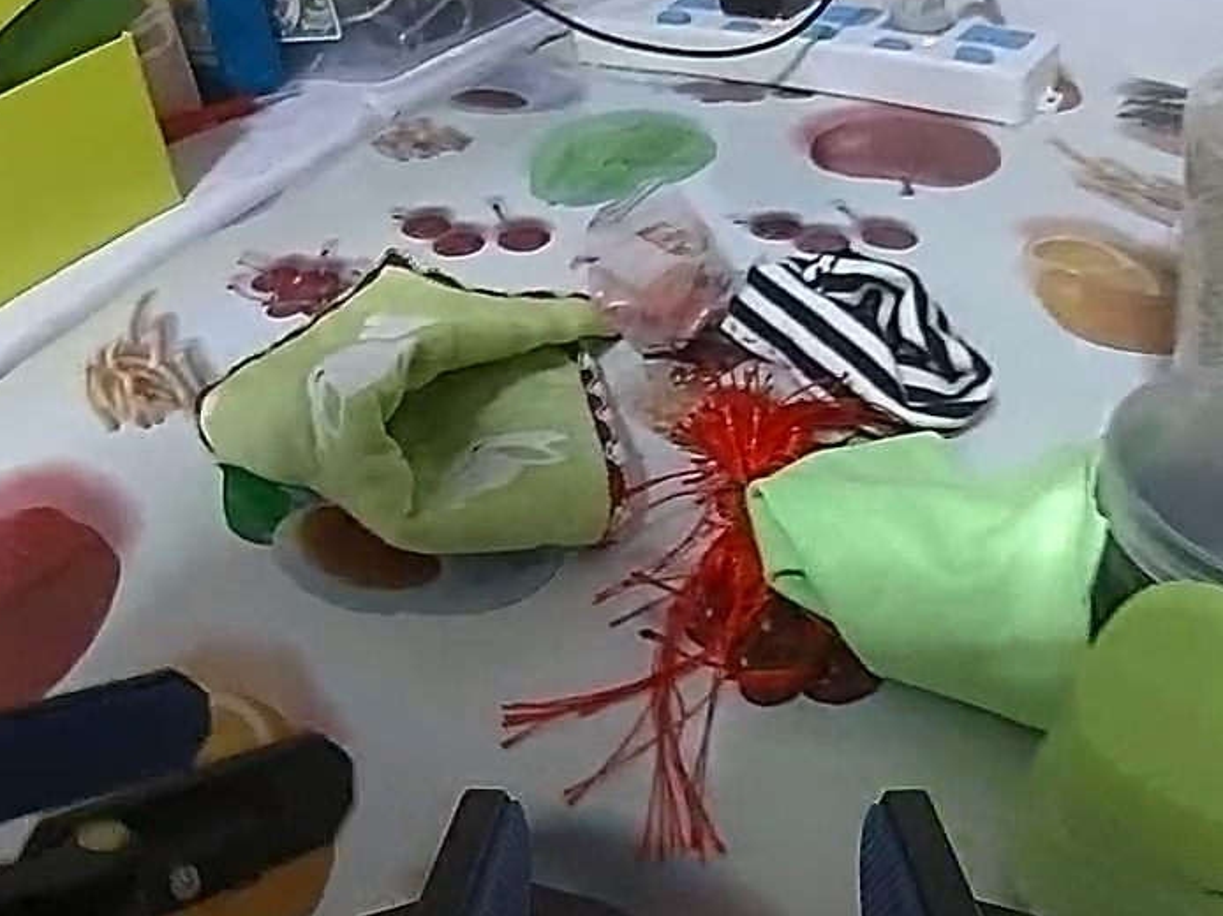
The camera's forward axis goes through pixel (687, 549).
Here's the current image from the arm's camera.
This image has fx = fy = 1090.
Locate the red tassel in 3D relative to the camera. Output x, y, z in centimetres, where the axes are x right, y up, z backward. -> (1.6, 3.5, -28.9)
